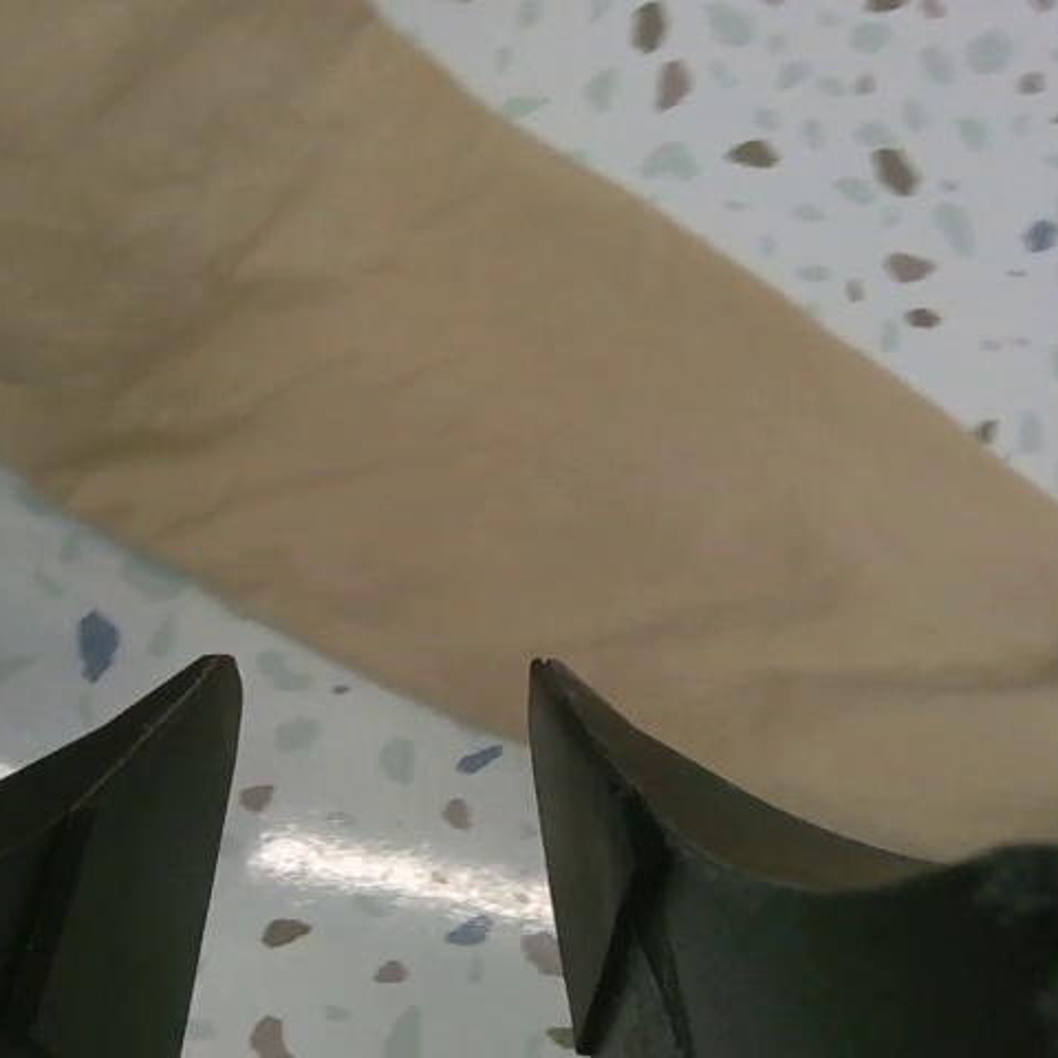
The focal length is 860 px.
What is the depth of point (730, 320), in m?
0.316
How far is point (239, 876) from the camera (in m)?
0.273
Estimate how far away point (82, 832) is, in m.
0.079
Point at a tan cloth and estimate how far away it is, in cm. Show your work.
Position in the image: (278, 309)
Opposite edges: (278, 624), (581, 171)
Span in pixels = √((581 - 278)² + (624 - 171)²) = 545 px
Physical span ≈ 19.2 cm
Depth = focal length × physical span / span in pixels = 860 × 19.2 / 545 = 30.3 cm
